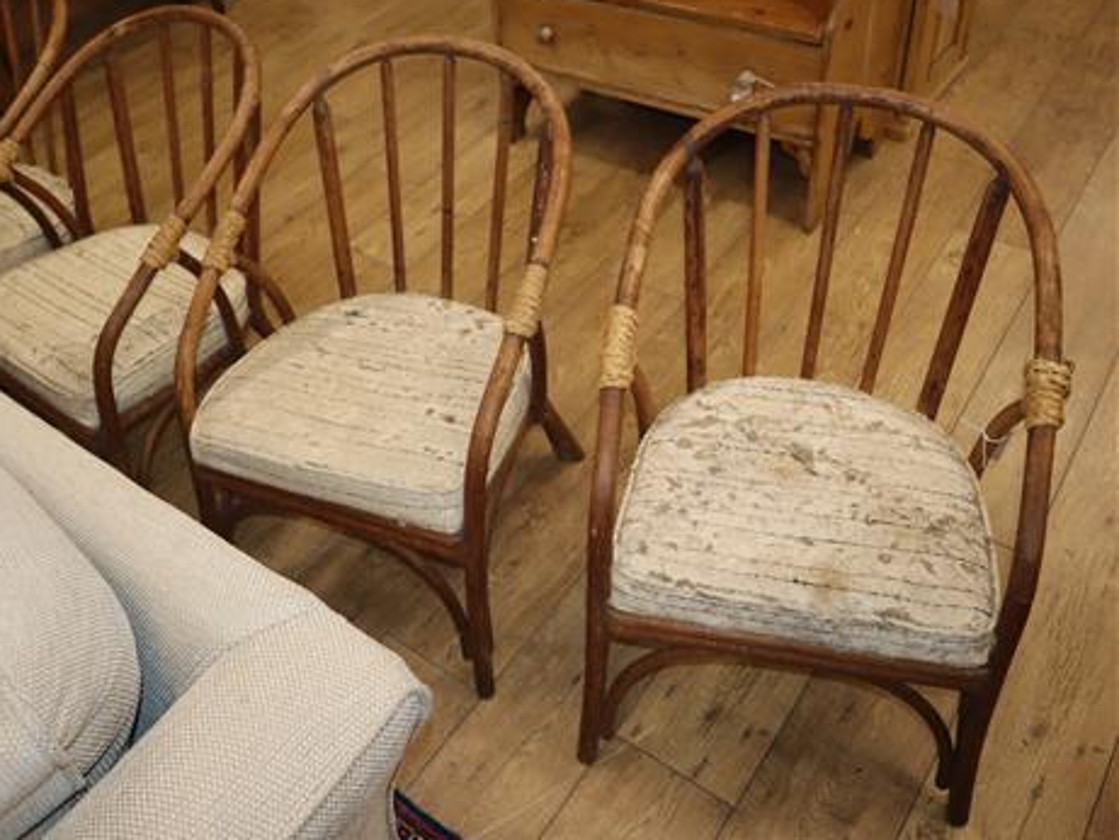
For the chair back spindle seen at 828,241, is its width over 0.2 feet? Answer yes or no. Answer: no
how wide is the twine wrapping seen at 620,348, more than 0.24 feet? Answer yes or no. Answer: no
Which has the larger distance to the camera, the drawer front or the chair back spindle seen at 828,241? Answer: drawer front
